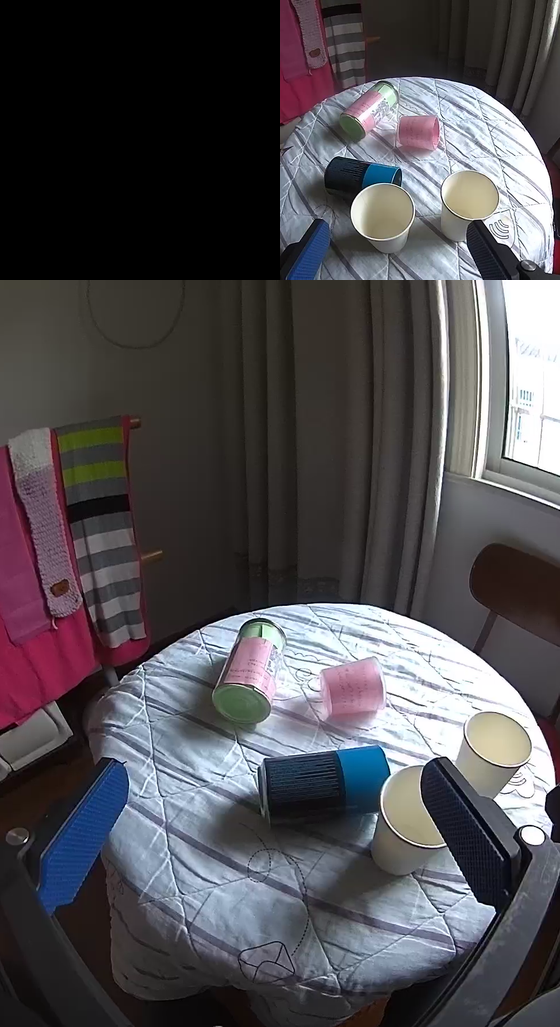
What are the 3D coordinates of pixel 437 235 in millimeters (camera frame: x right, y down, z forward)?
(27, 135, 286)

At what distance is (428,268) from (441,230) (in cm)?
5.9

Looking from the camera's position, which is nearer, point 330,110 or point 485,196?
point 485,196

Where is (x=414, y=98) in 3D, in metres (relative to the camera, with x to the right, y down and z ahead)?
(-0.011, -0.099, 0.514)

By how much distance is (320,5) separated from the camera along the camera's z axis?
2.706 ft

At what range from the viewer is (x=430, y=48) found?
1422 mm

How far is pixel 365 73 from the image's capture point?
1164mm

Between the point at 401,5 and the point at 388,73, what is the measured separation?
48.0cm

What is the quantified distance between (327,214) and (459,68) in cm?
116.1

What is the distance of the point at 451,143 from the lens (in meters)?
0.41

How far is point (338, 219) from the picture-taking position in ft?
0.98

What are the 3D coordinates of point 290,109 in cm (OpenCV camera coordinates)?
(-71.9, -19.2, 105.5)

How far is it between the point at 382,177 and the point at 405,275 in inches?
5.40

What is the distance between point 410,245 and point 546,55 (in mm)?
798

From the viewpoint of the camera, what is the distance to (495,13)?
0.80 meters

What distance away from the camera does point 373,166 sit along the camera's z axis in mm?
302

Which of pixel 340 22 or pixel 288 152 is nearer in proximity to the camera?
pixel 288 152

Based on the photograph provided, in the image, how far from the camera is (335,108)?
1.616 ft

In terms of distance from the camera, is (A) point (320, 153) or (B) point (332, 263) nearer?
(B) point (332, 263)

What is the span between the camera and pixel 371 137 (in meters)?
0.42

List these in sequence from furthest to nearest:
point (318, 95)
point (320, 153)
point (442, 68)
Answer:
point (442, 68)
point (318, 95)
point (320, 153)

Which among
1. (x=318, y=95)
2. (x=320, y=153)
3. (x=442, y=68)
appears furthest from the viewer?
(x=442, y=68)

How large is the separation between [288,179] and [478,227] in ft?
1.22
